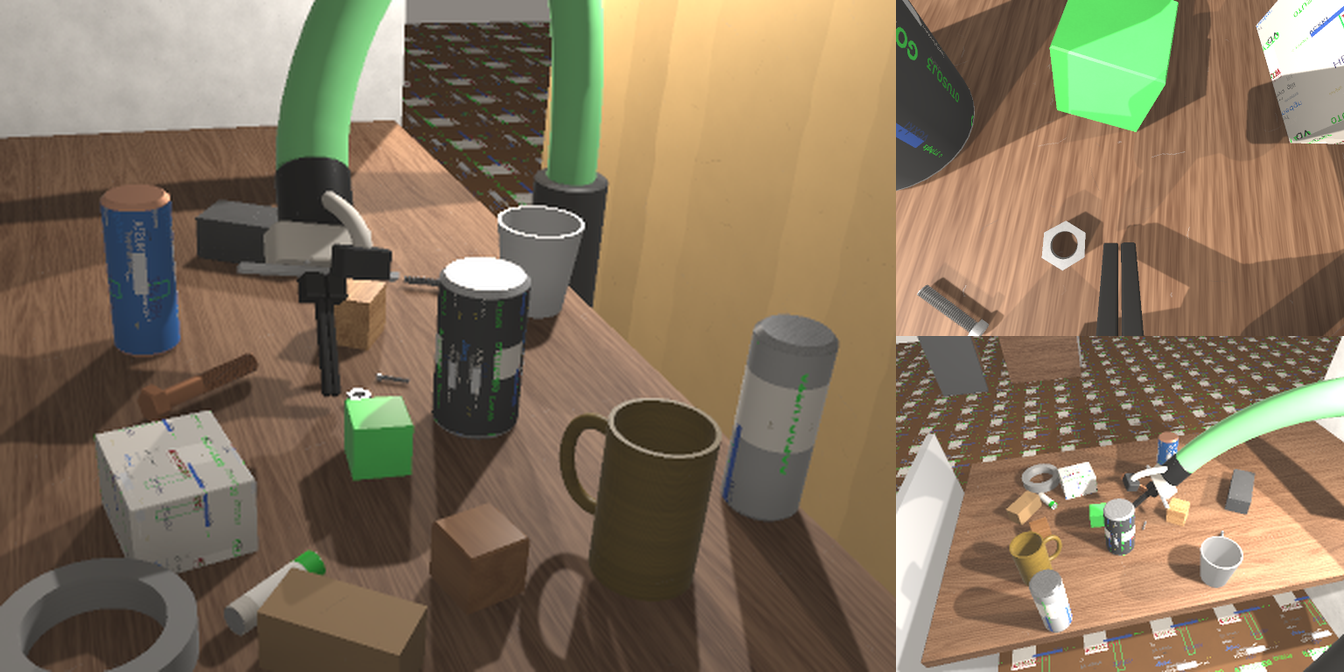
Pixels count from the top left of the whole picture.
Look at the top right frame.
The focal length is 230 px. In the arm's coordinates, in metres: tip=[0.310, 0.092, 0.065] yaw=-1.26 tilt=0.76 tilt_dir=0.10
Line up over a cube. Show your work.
Cube: at (1112, 58)
Where the gripper would land if it went straight down: (1115, 249)
Gap right in the picture ≈ -0.009 m
Gap up in the picture ≈ 0.065 m
Picture right, in the arm's axes = (cos(yaw), sin(yaw)) = (cos(-1.26), sin(-1.26)) = (0.306, -0.952)
Picture up, in the arm's axes = (-sin(yaw), cos(yaw)) = (0.952, 0.306)
Move = gap right · picture right + gap up · picture up = -0.009 · (0.306, -0.952) + 0.065 · (0.952, 0.306) = (0.059, 0.028) m
New position = tip + move = (0.310, 0.092) + (0.059, 0.028) = (0.369, 0.120) m
Length of the move = √(0.059² + 0.028²) = 0.065 m
Lined up before the move (within 0.02 m)? 0.065 ≥ 0.02, so no
